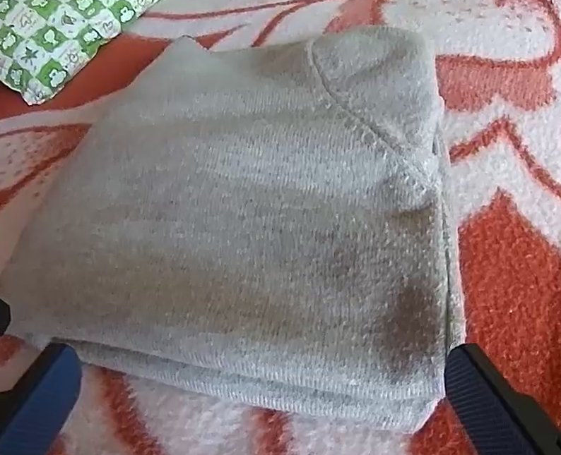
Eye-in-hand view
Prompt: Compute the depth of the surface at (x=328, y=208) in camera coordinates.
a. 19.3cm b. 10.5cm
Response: a.

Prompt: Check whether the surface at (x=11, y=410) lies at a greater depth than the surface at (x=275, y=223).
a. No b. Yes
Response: a.

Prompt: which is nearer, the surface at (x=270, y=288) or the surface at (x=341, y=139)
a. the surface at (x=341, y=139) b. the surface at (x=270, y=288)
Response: b.

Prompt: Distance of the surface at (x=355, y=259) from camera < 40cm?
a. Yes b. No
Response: a.

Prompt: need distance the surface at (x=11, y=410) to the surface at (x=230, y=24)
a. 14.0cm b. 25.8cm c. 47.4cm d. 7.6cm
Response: c.

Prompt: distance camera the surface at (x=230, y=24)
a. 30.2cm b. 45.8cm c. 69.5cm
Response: b.

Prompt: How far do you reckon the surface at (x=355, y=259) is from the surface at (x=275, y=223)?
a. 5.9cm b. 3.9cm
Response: b.

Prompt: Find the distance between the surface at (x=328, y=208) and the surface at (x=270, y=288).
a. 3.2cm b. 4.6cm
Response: b.

